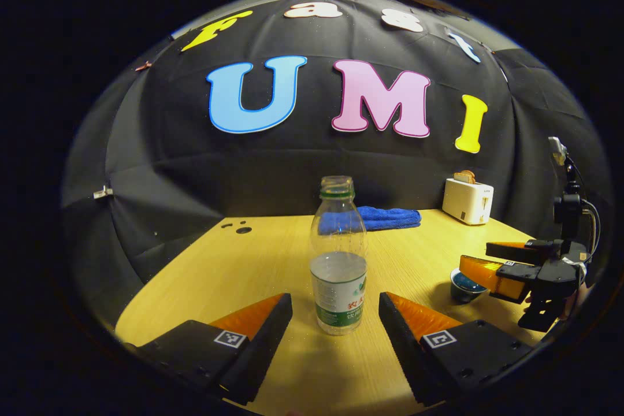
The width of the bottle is 52 millimetres.
